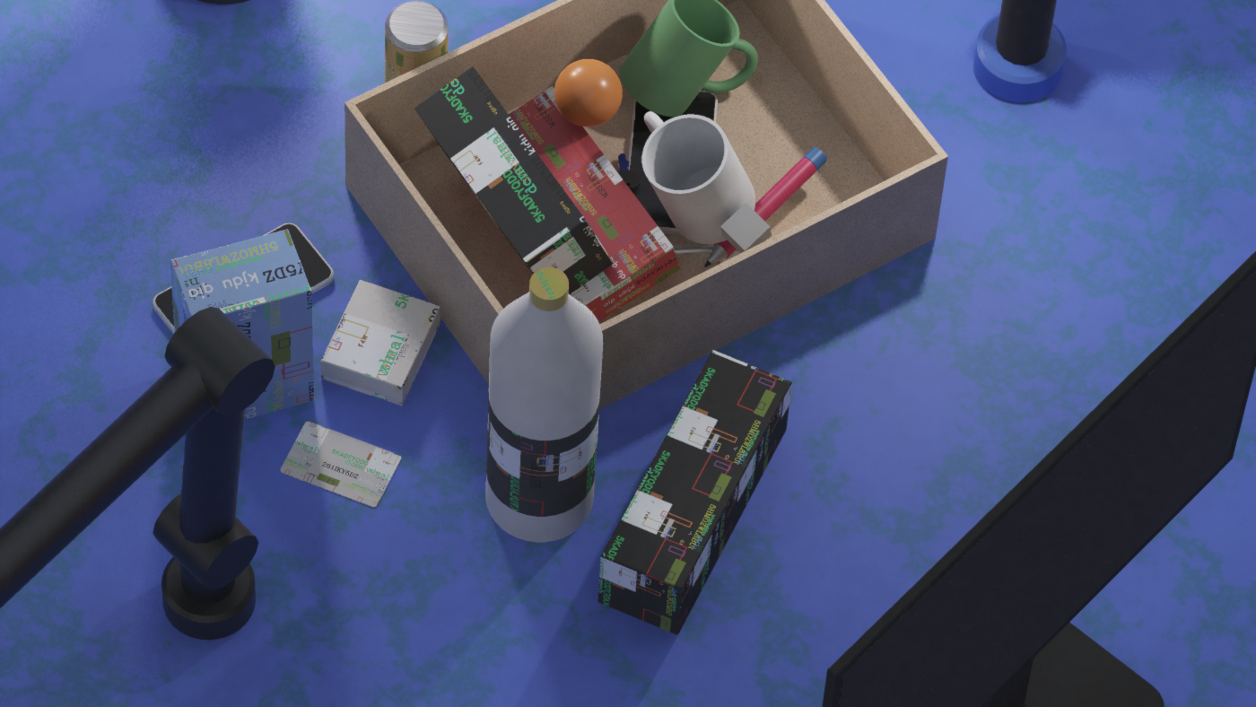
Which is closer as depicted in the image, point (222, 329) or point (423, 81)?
point (222, 329)

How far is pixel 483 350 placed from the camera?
434.1cm

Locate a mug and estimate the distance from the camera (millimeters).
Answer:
(684, 56), 4442 millimeters

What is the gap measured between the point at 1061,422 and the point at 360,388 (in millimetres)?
579

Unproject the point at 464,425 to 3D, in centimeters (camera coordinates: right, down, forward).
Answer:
(-13.4, 5.9, 434.6)

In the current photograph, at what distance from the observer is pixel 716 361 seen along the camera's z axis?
4301mm

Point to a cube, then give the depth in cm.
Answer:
(745, 229), 436.4 cm

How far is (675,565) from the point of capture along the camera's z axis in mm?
4194

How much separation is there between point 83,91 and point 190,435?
22.66 inches

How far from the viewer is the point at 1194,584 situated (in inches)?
168.89

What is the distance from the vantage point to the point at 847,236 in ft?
14.347

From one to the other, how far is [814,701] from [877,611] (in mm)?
99

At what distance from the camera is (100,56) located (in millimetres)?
4536

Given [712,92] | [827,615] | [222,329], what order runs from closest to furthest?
1. [222,329]
2. [827,615]
3. [712,92]

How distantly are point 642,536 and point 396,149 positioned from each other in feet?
1.497

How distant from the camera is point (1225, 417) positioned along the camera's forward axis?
4.128 meters

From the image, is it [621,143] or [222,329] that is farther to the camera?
[621,143]

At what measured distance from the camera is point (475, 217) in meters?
4.456

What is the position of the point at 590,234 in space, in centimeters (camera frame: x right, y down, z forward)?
(-3.0, -9.7, 431.0)
